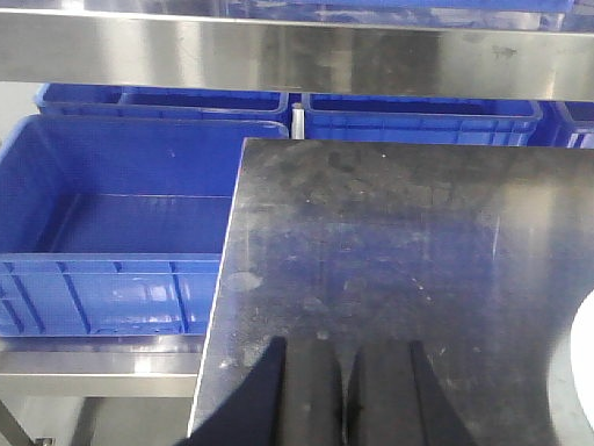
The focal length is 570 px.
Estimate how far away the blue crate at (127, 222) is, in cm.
90.7
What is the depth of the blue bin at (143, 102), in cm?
92.3
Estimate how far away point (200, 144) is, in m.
0.95
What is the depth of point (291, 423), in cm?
9.1
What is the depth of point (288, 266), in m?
0.39
